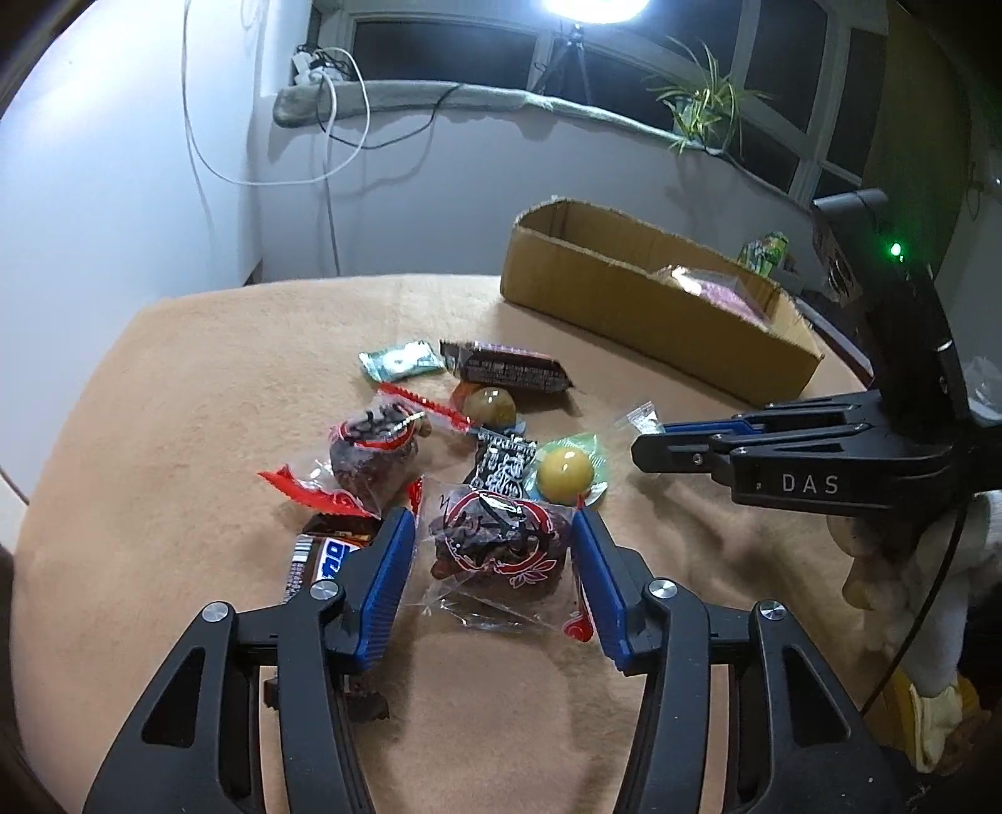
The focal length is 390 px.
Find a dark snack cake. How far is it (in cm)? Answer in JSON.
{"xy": [502, 365], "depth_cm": 19.1}
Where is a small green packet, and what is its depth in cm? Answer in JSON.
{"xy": [408, 360], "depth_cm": 21.7}
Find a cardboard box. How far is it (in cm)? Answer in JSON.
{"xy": [579, 264], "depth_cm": 24.1}
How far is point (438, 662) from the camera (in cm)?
11.3
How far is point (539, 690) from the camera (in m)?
0.110
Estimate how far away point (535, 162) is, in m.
0.587
